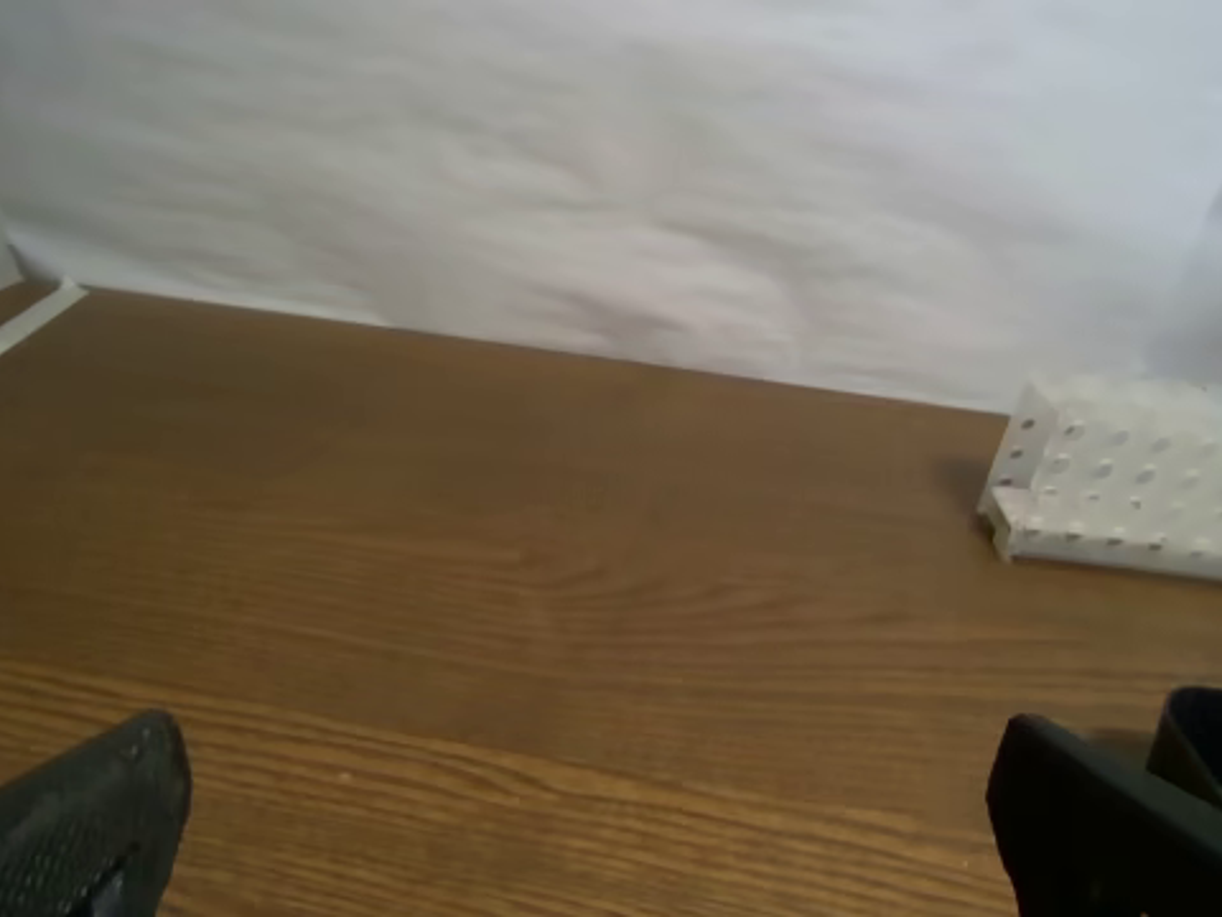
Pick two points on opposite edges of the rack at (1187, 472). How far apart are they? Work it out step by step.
Real size ≈ 10.3 cm
Opposite edges: (1186, 574), (1210, 385)
Size in pixels = √((1210 − 1186)² + (574 − 385)²) = 191 px
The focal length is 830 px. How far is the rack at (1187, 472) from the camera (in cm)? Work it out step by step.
Distance = focal length × real size ÷ size in pixels = 830 × 10.3 ÷ 191 = 44.8 cm
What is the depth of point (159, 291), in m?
0.684
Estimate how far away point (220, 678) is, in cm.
33.2
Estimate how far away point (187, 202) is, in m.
0.640
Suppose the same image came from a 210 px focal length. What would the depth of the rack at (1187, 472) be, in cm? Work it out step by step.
Distance = focal length × real size ÷ size in pixels = 210 × 10.3 ÷ 191 = 11.3 cm
